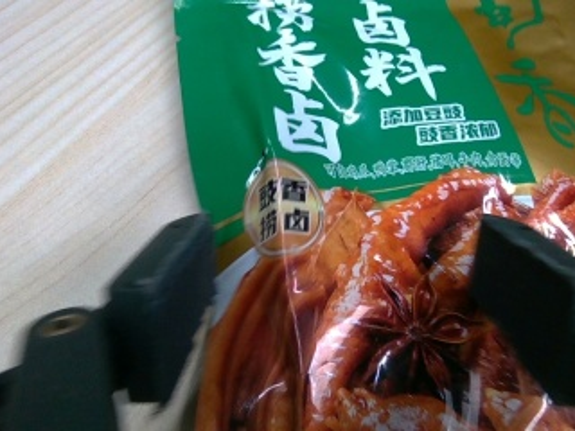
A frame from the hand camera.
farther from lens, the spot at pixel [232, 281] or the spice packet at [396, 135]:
The spice packet at [396, 135]
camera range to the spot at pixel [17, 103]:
5.1 inches
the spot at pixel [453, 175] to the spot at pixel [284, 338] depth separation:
0.8 inches
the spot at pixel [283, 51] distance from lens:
5.1 inches
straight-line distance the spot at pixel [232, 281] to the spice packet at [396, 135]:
2.6 inches
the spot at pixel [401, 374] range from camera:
3.4 inches
